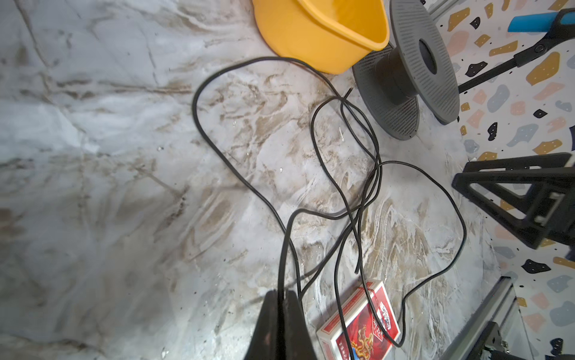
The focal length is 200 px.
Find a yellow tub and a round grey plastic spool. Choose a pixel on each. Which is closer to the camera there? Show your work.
Yellow tub: at (326, 33), depth ≈ 19.3 cm
Round grey plastic spool: at (396, 118), depth ≈ 34.5 cm
Comparison: 19.3 < 34.5
Closer to the camera: yellow tub
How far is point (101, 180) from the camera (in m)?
0.126
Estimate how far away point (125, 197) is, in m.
0.131
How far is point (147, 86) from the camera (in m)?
0.150
